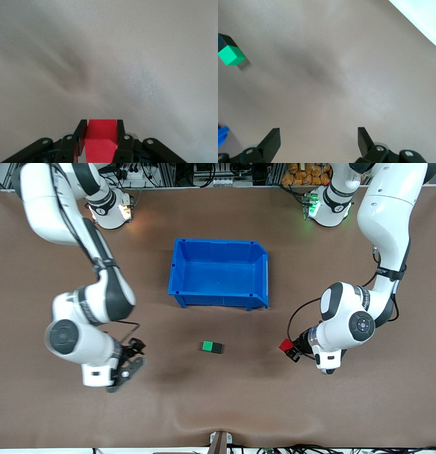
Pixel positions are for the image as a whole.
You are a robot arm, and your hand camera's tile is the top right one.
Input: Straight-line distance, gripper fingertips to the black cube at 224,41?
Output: Close to 12.4 in.
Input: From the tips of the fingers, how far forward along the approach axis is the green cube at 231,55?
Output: 6.4 in along the approach axis.
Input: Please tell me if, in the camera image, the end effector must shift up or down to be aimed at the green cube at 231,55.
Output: Should be up.
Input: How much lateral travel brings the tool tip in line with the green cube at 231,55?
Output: Maybe 8.6 in left.
